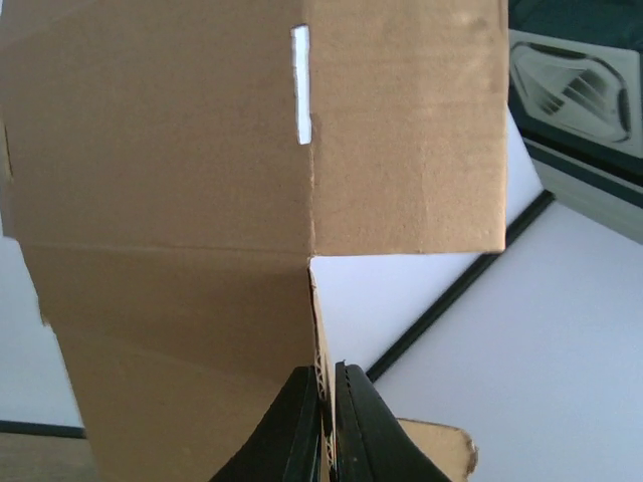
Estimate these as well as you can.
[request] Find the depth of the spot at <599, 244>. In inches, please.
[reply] 33.5 in
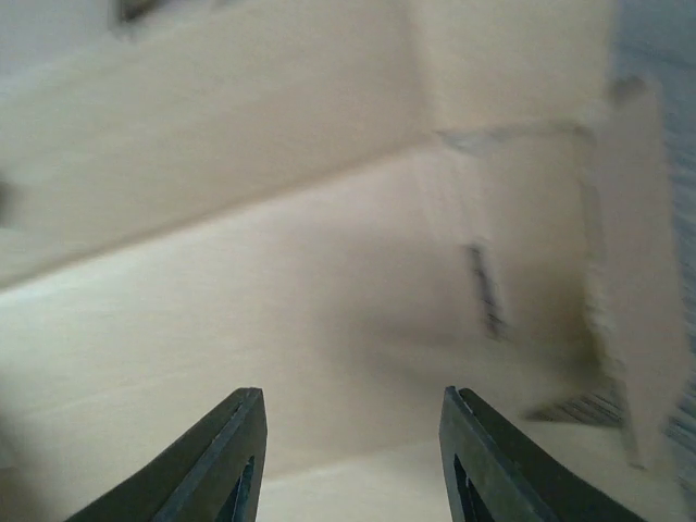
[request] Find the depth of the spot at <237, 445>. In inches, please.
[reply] 2.8 in
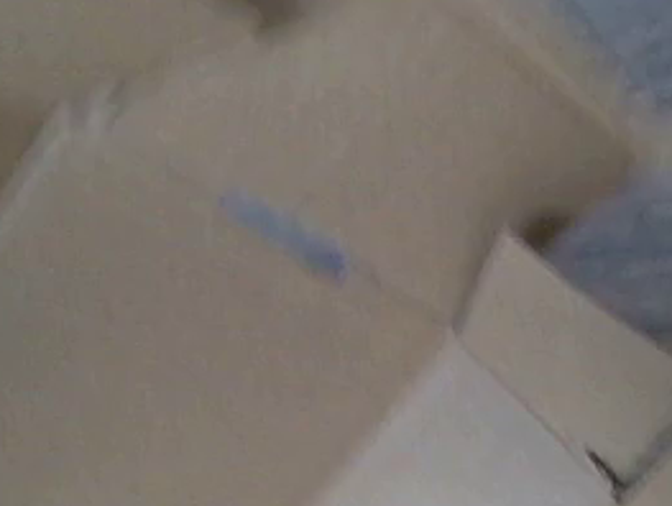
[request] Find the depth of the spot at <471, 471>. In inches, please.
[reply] 7.6 in
